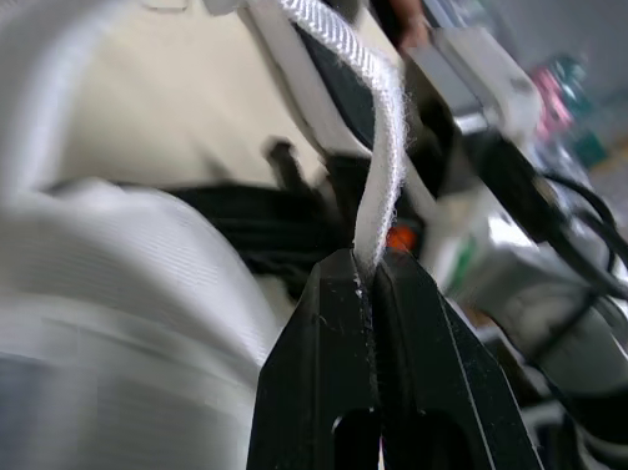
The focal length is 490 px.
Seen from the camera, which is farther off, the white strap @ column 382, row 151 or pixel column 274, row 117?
Pixel column 274, row 117

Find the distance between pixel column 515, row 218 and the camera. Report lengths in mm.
144 millimeters

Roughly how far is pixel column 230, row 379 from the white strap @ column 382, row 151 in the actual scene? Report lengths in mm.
57 millimeters

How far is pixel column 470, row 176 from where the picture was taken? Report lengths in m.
0.155 meters

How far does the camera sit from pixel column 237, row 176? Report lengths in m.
0.262 meters

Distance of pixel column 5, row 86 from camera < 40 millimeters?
No

